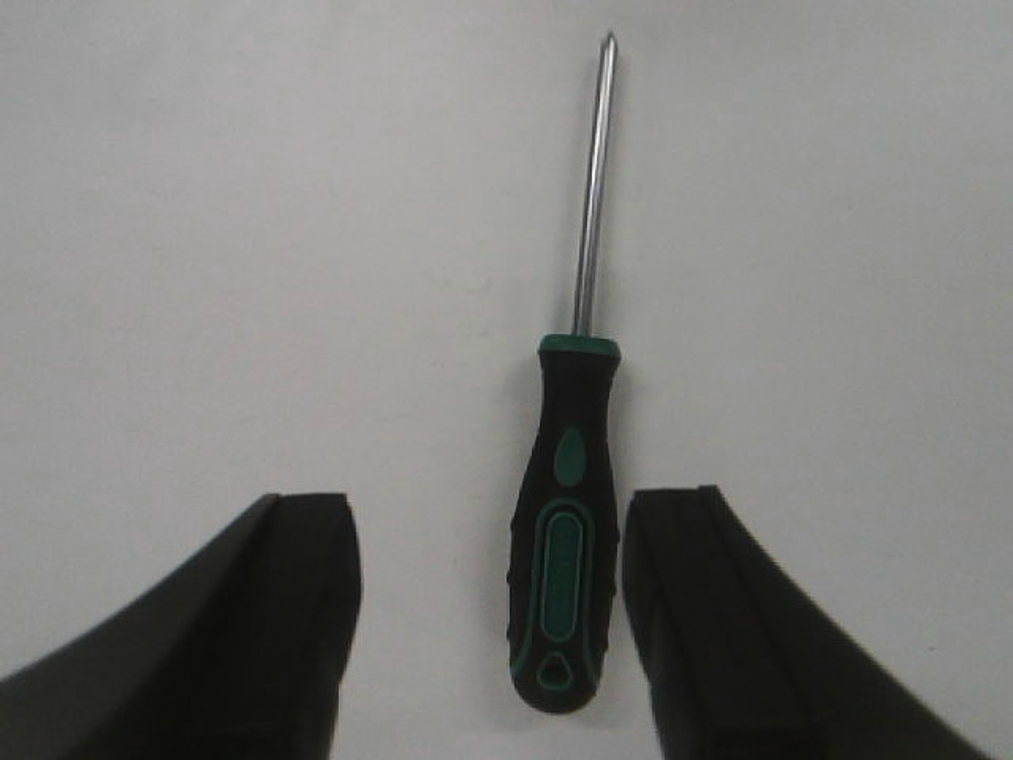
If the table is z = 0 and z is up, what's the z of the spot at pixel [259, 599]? 17.4 cm.
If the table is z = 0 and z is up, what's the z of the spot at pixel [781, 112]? 0.0 cm.
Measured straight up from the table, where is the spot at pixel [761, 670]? 17.8 cm.
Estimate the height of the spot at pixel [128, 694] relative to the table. 19.7 cm.
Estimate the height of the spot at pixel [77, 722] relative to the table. 20.1 cm.
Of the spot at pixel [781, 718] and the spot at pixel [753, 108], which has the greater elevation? The spot at pixel [781, 718].
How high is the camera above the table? 26.0 cm.
